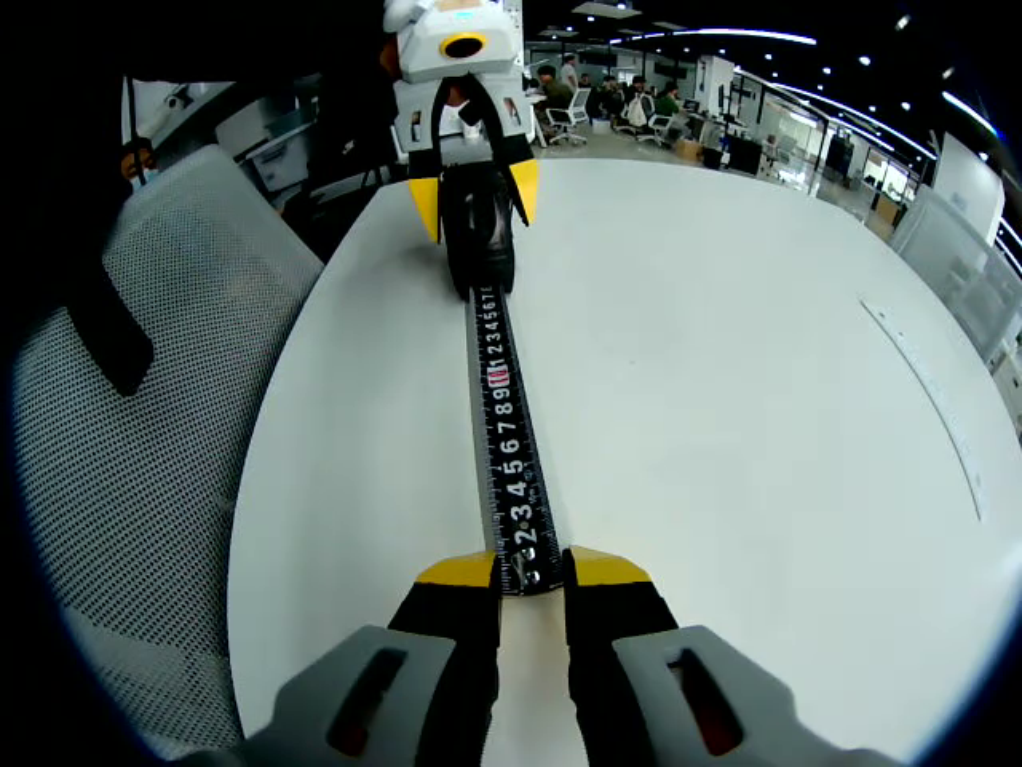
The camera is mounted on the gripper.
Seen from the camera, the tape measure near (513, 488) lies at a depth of 0.129 m.
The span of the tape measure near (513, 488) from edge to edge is 0.025 m.
